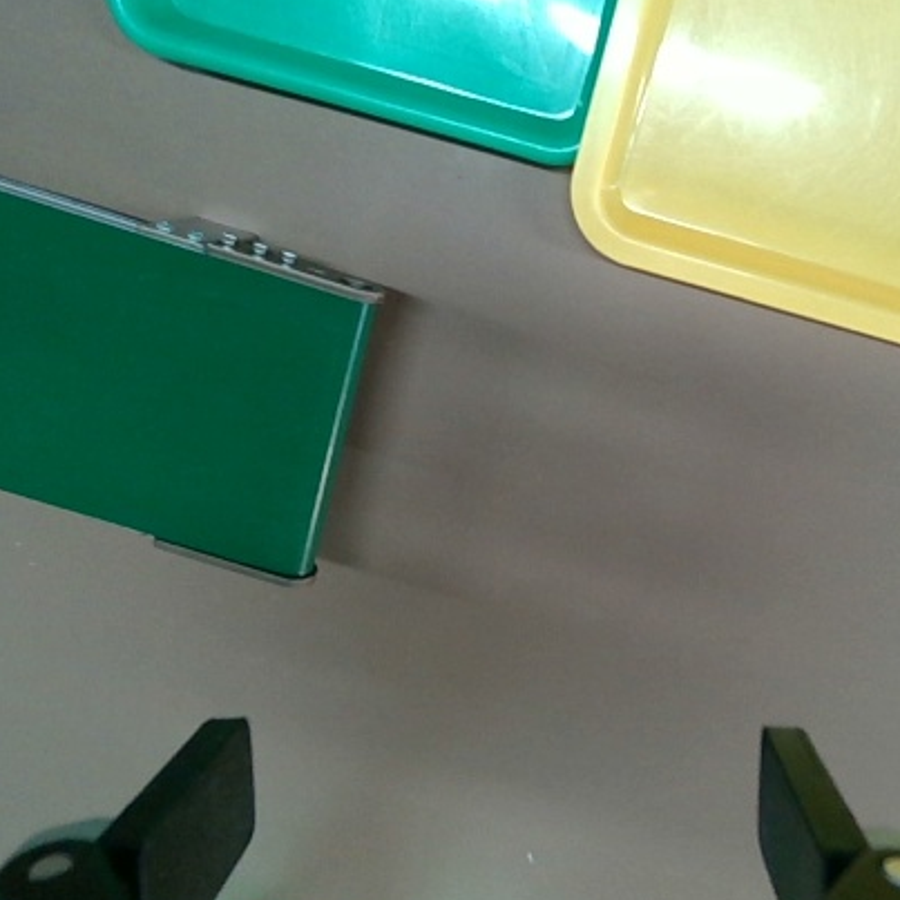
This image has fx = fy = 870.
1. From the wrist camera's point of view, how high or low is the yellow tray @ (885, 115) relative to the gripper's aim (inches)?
up by 7 inches
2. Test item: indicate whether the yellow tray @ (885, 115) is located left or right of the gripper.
right
